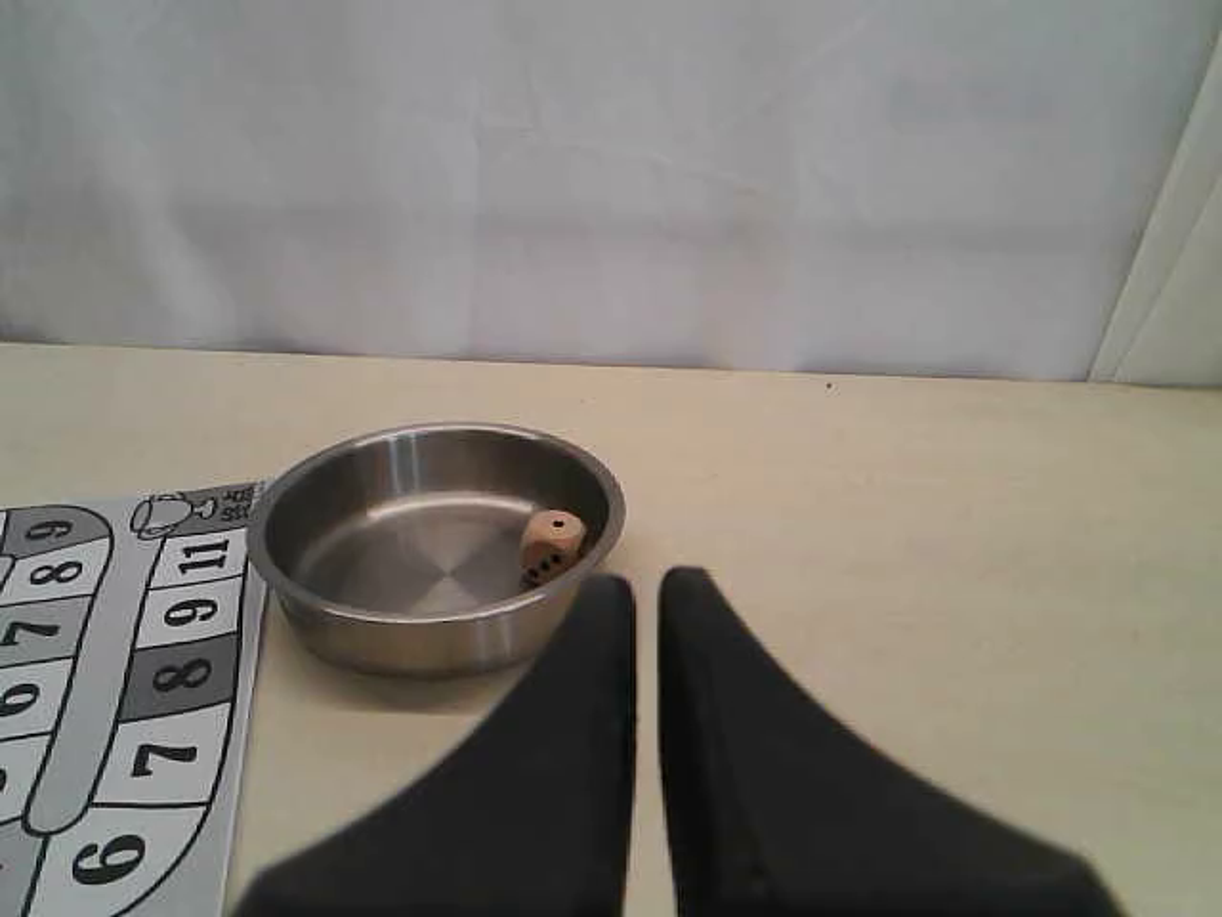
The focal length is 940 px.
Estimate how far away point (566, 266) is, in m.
0.699
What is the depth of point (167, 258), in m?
0.711
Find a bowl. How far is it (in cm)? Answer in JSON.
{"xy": [384, 539], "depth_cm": 51.4}
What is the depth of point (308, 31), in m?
0.619
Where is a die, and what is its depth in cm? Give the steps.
Location: (554, 535)
Opposite edges: (520, 548), (579, 548)
Size in the image = 579 - 520 = 59 px
Physical size ~ 3.1 cm
Depth = focal length * physical size / size in the image = 940 * 3.1 / 59 = 49.4 cm
